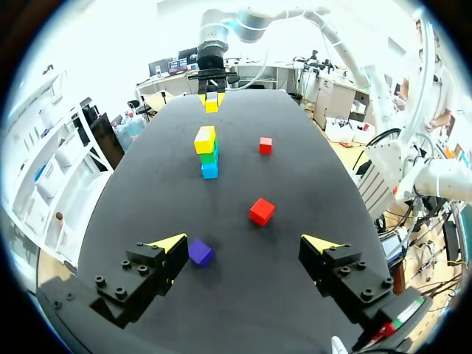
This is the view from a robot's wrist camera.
the on-screen vertical direction for getting the yellow cube @ x=205, y=136 to the red cube @ x=262, y=210 is down
Pushing the purple cube @ x=200, y=254 to the yellow cube @ x=205, y=136 moves it, in depth from the camera, farther
Vertical direction of the yellow cube @ x=205, y=136 from the purple cube @ x=200, y=254 in the frame: up
